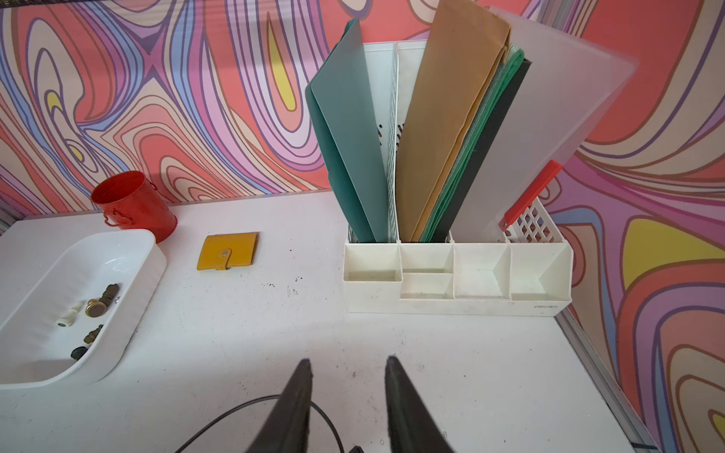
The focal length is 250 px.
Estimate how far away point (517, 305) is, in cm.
38.2
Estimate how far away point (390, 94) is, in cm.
48.2
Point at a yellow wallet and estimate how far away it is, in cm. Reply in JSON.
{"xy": [227, 250], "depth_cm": 49.8}
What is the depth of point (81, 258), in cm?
48.2
